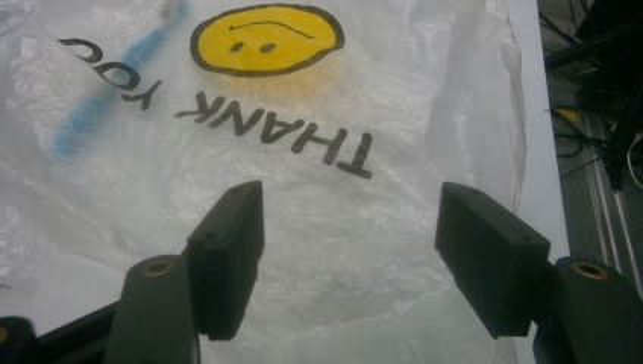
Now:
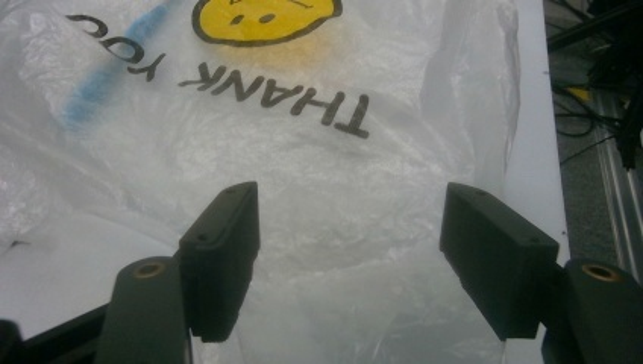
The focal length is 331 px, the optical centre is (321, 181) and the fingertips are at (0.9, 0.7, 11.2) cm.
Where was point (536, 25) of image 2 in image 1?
[536, 61]
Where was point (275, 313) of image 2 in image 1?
out of view
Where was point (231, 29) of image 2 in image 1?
[230, 57]
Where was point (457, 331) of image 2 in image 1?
out of view
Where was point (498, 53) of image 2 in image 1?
[503, 96]
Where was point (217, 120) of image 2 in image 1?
[215, 155]
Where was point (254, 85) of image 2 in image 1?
[253, 118]
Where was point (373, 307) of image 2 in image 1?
out of view
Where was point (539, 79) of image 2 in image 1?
[541, 118]
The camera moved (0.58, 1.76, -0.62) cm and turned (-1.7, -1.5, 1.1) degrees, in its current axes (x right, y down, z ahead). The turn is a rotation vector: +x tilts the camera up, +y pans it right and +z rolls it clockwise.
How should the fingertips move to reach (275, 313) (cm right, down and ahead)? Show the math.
In image 1: out of view, so can't triangulate
Depth: about 14.4 cm
Right of the camera = (x - centre x) * depth / focal length = (275 - 321) * 14.4 / 331 = -2.0 cm
Down from the camera = (y - centre y) * depth / focal length = (313 - 181) * 14.4 / 331 = 5.7 cm
Offset = (right, down, depth) - fingertips = (-2.0, 5.7, 14.4) - (0.9, 0.7, 11.2) = (-2.9, 5.0, 3.2) cm
Would the fingertips close on that exact spot? no
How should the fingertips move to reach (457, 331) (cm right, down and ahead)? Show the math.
In image 1: out of view, so can't triangulate
Depth: about 13.9 cm
Right of the camera = (x - centre x) * depth / focal length = (457 - 321) * 13.9 / 331 = 5.7 cm
Down from the camera = (y - centre y) * depth / focal length = (331 - 181) * 13.9 / 331 = 6.3 cm
Offset = (right, down, depth) - fingertips = (5.7, 6.3, 13.9) - (0.9, 0.7, 11.2) = (4.8, 5.6, 2.7) cm
Would the fingertips close on that exact spot? no
